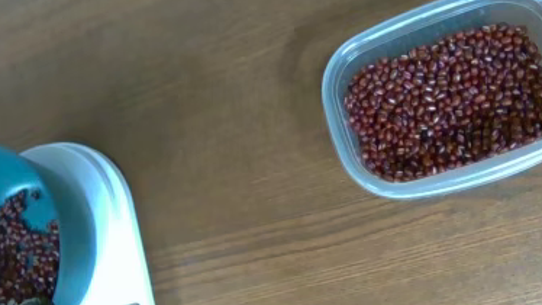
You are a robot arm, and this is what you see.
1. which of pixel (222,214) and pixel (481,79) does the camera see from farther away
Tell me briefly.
For pixel (222,214) versus pixel (481,79), the deeper object is pixel (222,214).
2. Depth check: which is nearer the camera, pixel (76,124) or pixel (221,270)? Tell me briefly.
Of pixel (76,124) and pixel (221,270), nearest the camera position is pixel (221,270).
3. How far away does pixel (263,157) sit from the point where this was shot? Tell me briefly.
The distance from the camera to pixel (263,157) is 0.407 metres.
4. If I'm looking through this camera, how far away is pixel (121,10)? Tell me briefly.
Relative to the camera, pixel (121,10) sits at a depth of 0.477 metres.
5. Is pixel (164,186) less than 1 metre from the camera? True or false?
True
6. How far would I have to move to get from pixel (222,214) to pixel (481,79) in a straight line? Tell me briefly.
Pixel (222,214) and pixel (481,79) sit about 0.233 metres from each other.
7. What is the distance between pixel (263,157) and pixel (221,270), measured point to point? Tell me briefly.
The Euclidean distance from pixel (263,157) to pixel (221,270) measures 0.103 metres.
